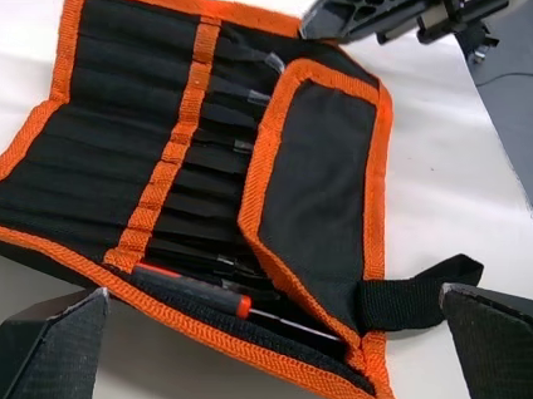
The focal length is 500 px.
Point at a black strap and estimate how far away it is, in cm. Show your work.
Position in the image: (391, 305)
Endpoints: (415, 276), (429, 326)
Span in the image = √((429 − 415)² + (326 − 276)²) = 52 px
Physical span ≈ 2.0 cm
Distance from the camera = focal length × physical span / span in the image = 500 × 2.0 / 52 = 19.2 cm
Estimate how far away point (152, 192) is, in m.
0.207
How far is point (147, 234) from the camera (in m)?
0.192
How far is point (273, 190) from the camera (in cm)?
20.0
